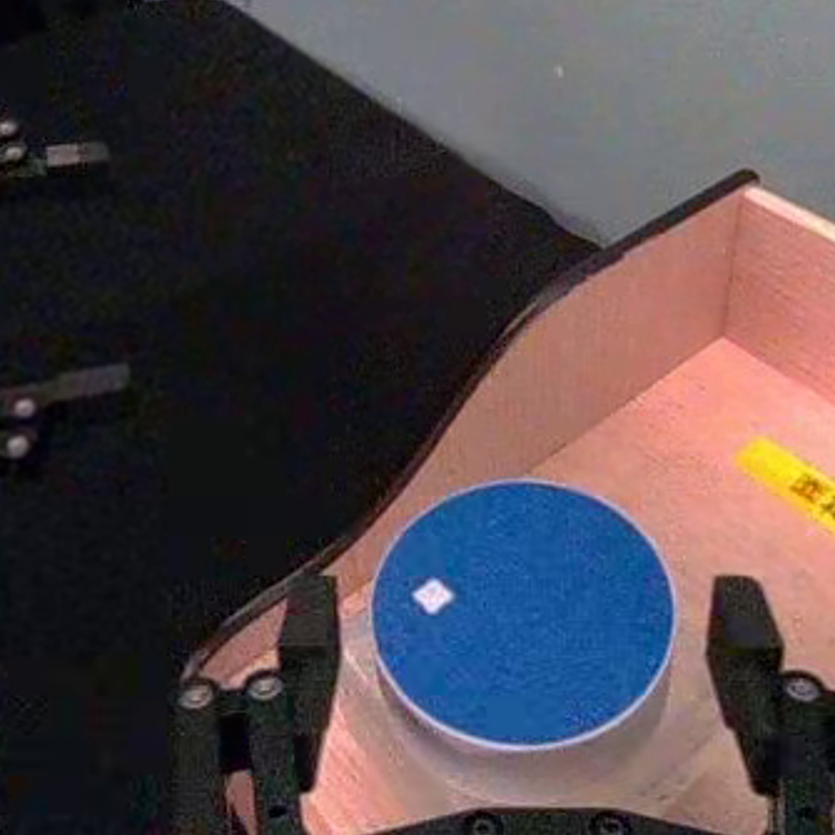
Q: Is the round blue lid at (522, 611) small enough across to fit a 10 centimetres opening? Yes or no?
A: Yes
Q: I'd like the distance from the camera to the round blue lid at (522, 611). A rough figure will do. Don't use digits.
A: Fifteen centimetres
